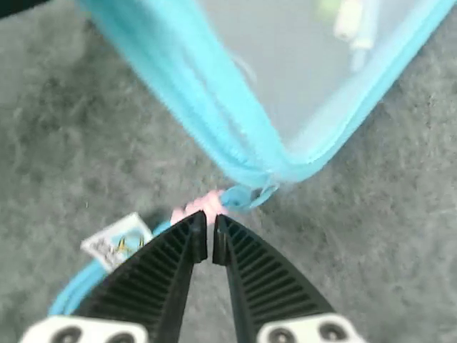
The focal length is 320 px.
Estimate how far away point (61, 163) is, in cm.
17.2
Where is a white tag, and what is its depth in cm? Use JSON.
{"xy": [111, 246], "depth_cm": 17.5}
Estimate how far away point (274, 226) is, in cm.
19.3
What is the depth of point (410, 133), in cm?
19.8
